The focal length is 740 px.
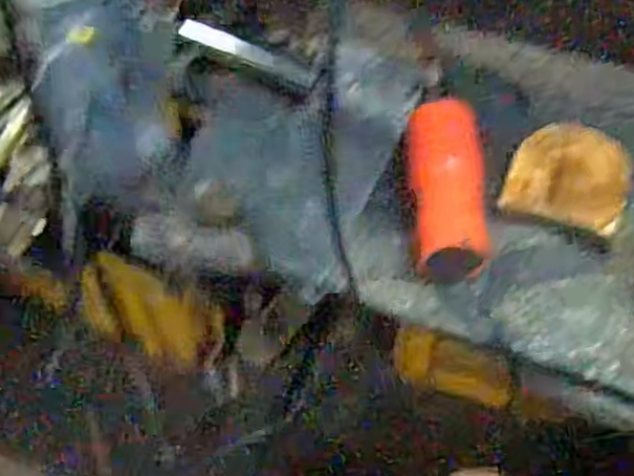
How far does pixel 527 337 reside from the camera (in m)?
0.447

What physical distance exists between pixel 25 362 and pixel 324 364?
0.219 meters

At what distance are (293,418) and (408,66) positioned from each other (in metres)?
0.285

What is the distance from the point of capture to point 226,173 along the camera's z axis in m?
0.561

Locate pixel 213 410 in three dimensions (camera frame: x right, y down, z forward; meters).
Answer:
(-0.077, 0.128, 0.548)

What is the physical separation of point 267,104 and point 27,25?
7.48 inches

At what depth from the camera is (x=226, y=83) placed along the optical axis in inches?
22.69

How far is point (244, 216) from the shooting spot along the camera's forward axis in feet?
1.844

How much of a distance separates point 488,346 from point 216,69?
0.298 metres

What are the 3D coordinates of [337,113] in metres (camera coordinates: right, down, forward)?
(0.016, -0.097, 0.579)

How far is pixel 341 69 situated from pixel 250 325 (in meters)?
0.214

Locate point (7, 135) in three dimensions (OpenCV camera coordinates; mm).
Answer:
(-234, -77, 558)

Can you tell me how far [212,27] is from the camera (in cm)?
58.5

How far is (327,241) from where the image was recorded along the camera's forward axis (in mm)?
571

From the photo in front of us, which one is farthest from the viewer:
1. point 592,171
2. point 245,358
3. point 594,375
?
point 245,358

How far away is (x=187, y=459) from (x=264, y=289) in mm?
136

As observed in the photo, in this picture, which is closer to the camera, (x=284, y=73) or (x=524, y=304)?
(x=524, y=304)

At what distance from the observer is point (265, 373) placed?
55.8 cm

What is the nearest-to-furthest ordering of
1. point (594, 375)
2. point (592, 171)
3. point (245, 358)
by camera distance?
point (594, 375) < point (592, 171) < point (245, 358)

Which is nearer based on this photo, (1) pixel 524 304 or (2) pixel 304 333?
(1) pixel 524 304

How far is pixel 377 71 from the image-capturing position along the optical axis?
0.586 metres

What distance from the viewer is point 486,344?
1.473 feet

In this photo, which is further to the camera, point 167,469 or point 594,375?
point 167,469
